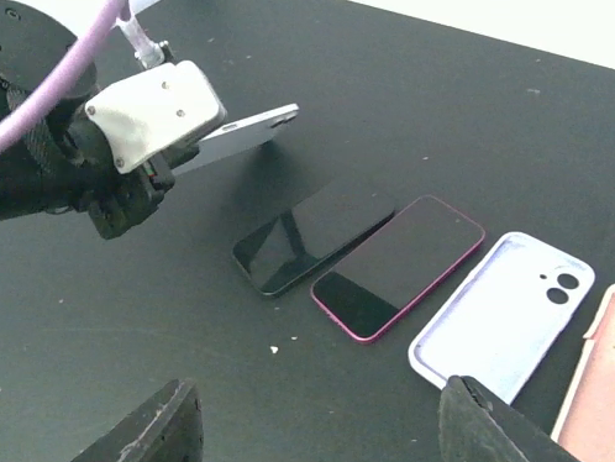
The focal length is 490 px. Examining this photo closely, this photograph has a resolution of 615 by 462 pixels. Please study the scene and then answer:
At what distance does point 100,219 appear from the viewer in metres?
0.294

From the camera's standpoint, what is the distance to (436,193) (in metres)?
0.454

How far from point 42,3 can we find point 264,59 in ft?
1.282

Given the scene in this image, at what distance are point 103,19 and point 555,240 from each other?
0.373 meters

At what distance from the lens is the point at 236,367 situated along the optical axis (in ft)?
1.228

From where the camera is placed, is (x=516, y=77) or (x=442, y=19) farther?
(x=442, y=19)

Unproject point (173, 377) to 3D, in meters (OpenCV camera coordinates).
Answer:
(-0.105, 0.115, 0.377)

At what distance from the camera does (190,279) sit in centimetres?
43.5

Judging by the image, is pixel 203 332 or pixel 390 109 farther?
pixel 390 109

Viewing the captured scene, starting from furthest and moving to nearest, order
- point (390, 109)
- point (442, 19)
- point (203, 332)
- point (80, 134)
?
point (442, 19) → point (390, 109) → point (203, 332) → point (80, 134)

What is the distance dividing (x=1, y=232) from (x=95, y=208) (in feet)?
0.986

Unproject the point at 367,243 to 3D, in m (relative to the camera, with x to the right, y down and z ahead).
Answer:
(0.052, 0.011, 0.420)

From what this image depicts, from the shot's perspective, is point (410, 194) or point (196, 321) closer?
point (196, 321)

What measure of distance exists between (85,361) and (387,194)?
30.0 cm

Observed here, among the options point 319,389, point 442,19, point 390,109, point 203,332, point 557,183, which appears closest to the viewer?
point 319,389

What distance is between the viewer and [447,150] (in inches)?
19.20

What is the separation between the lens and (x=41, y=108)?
0.520 ft

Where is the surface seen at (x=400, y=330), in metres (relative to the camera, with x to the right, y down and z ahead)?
(0.072, 0.077, 0.373)

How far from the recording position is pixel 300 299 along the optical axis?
1.325ft

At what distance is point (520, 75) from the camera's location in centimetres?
54.4

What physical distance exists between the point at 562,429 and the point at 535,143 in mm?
278

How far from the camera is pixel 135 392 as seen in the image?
373mm

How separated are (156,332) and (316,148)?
24.9 centimetres
